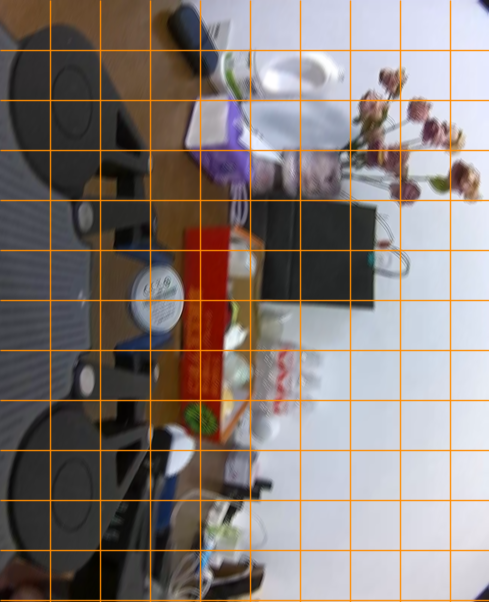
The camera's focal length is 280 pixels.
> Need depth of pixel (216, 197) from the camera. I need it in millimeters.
Judging by eye, pixel (216, 197) is 496 mm from the camera.
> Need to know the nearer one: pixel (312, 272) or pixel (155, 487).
Of the two, pixel (312, 272) and pixel (155, 487), the one nearest the camera is pixel (155, 487).
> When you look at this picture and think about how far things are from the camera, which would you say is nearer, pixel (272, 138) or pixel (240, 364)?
In this photo, of pixel (272, 138) and pixel (240, 364), the one closer to the camera is pixel (240, 364).
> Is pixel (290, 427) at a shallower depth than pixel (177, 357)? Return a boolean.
false
